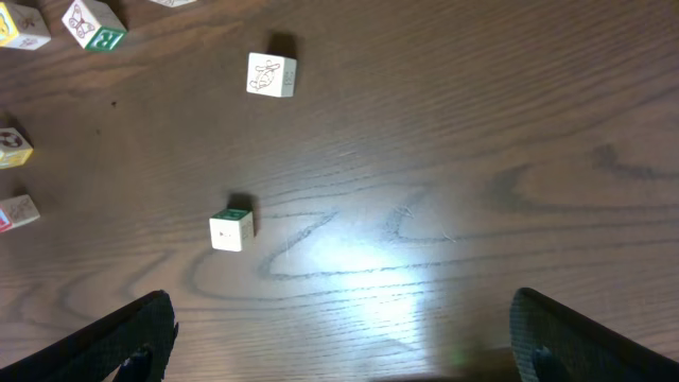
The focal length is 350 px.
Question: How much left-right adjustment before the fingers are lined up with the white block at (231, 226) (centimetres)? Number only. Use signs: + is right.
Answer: -9.6

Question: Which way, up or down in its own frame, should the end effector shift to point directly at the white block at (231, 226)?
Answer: down

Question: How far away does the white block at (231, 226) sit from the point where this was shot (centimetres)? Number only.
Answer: 31.2

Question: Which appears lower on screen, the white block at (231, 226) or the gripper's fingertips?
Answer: the gripper's fingertips

